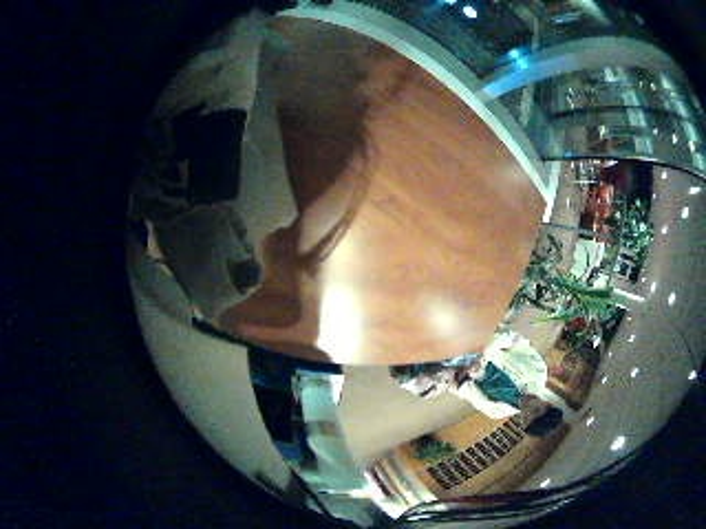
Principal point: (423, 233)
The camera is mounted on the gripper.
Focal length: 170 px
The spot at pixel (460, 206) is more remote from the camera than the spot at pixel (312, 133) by 6 inches.
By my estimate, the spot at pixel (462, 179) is 13 inches from the camera.
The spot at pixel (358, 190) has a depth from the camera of 9 inches.
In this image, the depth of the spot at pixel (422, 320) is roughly 14 inches.
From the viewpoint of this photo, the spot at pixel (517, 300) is 32 inches away.
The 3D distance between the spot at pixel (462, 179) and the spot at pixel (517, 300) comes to 33 inches.
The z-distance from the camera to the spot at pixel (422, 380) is 22 inches.
